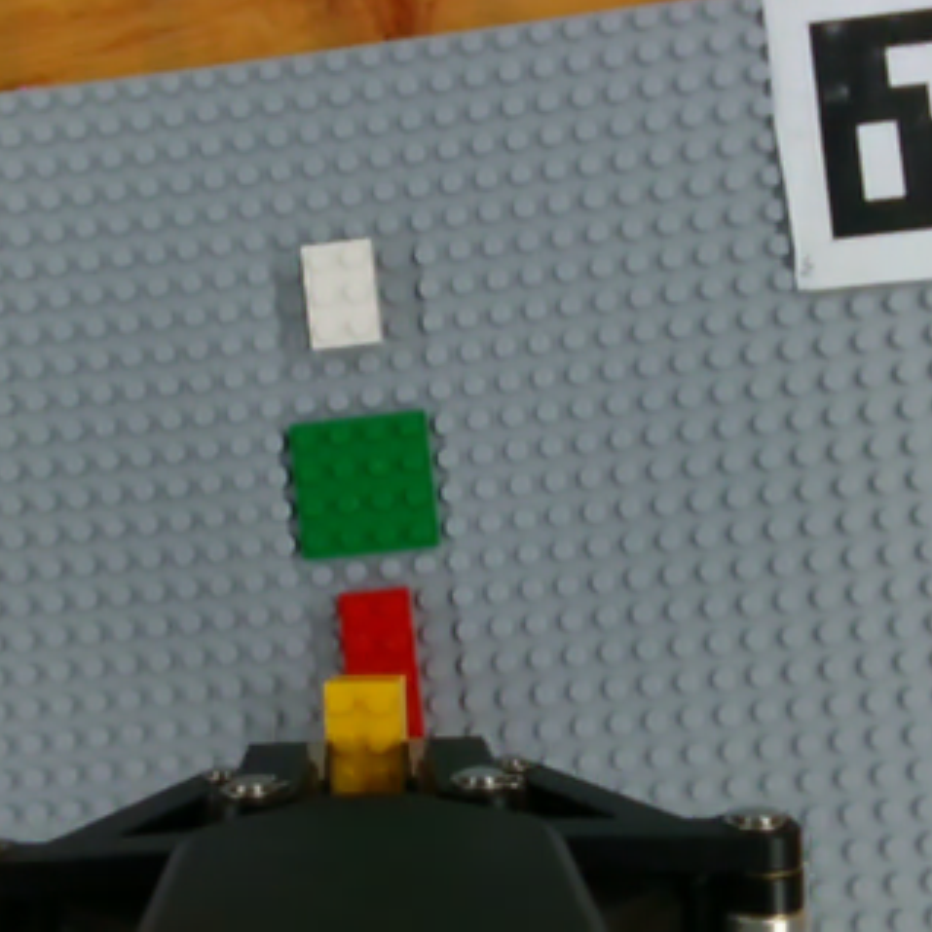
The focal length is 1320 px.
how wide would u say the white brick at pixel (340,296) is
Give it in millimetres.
16 mm or so.
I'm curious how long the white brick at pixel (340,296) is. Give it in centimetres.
close to 2.4 cm
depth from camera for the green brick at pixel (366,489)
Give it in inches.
It's roughly 11.8 in from the lens.
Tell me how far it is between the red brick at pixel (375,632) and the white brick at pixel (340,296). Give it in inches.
Straight line: 3.0 in.
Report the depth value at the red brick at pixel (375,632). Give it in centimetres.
29.3 cm, roughly.
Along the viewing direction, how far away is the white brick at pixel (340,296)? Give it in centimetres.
The white brick at pixel (340,296) sits about 29.8 cm away.
